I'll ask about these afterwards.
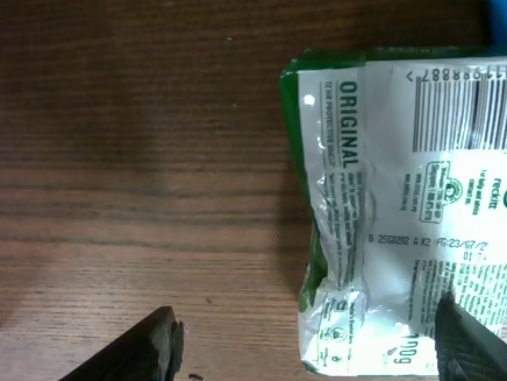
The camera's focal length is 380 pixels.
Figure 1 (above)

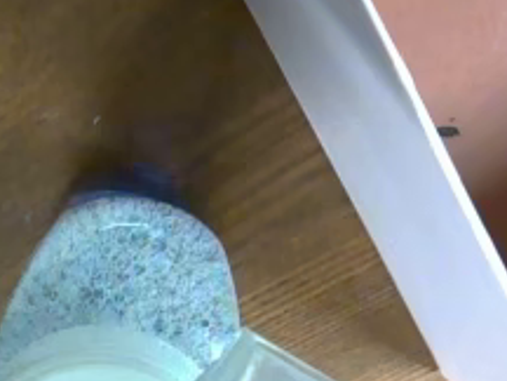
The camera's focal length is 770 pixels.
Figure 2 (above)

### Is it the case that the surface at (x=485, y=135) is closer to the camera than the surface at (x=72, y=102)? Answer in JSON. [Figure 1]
{"result": true}

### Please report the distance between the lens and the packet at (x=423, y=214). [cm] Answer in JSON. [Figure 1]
{"result_cm": 7.9}

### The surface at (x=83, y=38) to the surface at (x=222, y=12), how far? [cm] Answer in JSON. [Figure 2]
{"result_cm": 4.2}

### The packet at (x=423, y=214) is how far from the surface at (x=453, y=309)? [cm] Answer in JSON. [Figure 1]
{"result_cm": 2.4}

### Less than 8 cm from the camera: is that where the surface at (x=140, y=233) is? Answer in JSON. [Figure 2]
{"result": false}

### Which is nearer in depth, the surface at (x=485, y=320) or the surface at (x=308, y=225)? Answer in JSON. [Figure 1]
{"result": "surface at (x=485, y=320)"}

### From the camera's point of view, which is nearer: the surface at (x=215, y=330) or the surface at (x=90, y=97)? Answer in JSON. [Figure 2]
{"result": "surface at (x=215, y=330)"}

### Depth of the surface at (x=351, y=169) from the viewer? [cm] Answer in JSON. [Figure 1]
{"result_cm": 7.8}

